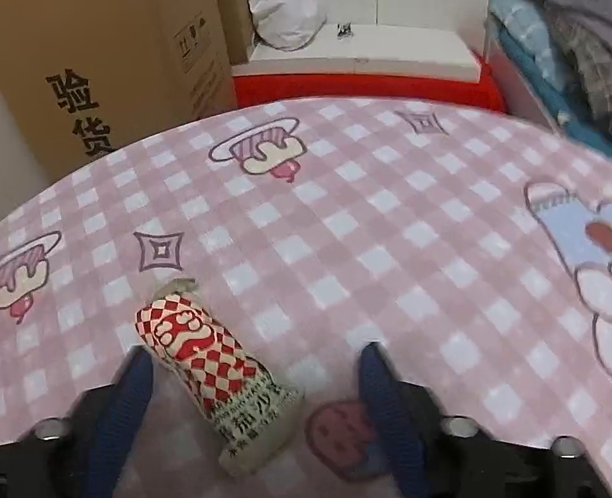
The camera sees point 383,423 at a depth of nine centimetres.
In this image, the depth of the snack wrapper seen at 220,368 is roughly twelve centimetres.
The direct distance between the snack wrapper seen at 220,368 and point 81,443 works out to five centimetres.
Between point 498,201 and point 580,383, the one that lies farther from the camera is point 498,201.
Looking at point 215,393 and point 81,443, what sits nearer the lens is point 81,443.
